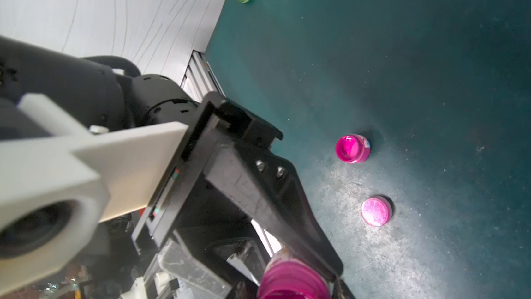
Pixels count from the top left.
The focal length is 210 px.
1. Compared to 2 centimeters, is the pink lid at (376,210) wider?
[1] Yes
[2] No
[1]
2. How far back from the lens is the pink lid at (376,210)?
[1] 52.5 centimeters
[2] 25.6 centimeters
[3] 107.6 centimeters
[2]
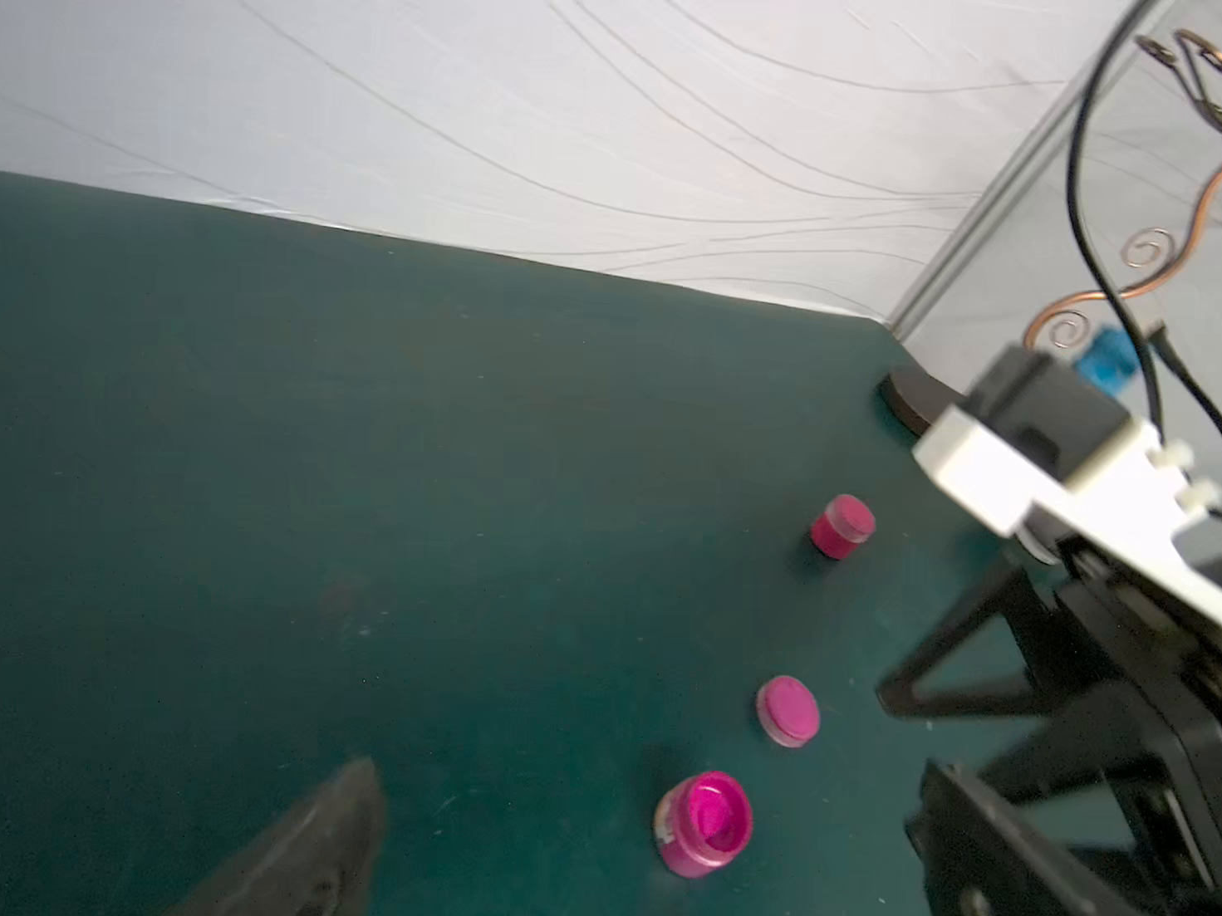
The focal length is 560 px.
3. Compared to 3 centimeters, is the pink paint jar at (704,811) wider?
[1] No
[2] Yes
[2]
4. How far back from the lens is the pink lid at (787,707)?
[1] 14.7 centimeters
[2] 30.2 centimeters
[2]
